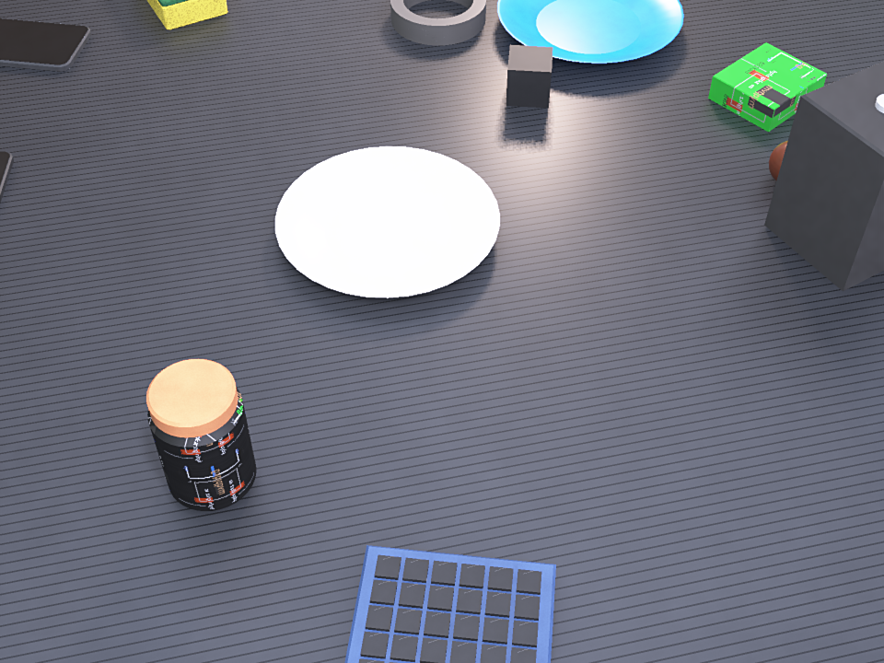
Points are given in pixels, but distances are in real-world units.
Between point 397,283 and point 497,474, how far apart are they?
0.20 meters

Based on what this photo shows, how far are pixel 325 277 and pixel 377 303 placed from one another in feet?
0.16

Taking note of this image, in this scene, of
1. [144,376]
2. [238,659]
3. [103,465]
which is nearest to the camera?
[238,659]

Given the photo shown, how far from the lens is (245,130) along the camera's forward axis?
3.654 ft

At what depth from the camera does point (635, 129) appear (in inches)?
43.86

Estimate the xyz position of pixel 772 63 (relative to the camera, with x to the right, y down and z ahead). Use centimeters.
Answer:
(33.0, -26.8, 114.1)

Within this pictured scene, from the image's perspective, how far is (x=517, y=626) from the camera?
738 mm

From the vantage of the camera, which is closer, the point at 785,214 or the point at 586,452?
the point at 586,452

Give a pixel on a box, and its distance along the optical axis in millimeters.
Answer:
(765, 86), 1115 millimeters

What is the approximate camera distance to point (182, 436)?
0.75m

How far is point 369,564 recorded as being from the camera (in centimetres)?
77.2

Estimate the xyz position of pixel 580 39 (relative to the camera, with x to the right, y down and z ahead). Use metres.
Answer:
(0.147, -0.310, 1.212)

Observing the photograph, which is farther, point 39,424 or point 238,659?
point 39,424

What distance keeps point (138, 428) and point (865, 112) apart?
614 mm

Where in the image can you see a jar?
[201, 434]

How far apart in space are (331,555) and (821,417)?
1.270 feet

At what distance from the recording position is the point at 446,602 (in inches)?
29.50

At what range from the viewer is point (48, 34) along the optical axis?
3.973 ft

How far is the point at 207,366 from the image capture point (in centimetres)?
77.5
